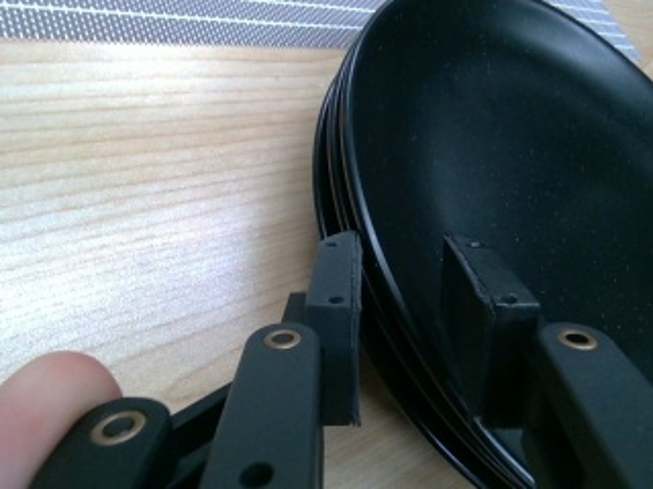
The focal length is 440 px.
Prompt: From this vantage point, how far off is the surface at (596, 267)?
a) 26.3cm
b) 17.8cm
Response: b

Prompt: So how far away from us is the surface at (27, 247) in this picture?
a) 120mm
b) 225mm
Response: a

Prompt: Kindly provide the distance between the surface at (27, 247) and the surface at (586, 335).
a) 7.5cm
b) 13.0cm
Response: b

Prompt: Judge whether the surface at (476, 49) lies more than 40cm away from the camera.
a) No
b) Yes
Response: a

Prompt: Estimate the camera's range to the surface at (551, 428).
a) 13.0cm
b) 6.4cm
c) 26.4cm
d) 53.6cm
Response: b

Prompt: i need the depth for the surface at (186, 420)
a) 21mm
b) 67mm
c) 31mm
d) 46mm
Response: b

